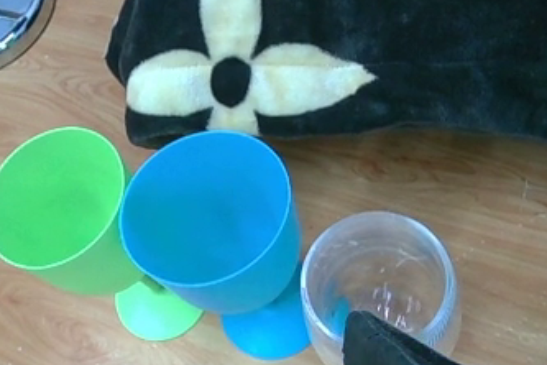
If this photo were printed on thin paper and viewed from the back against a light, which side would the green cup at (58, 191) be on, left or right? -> right
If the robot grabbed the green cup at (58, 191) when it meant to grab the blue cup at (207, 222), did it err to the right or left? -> left
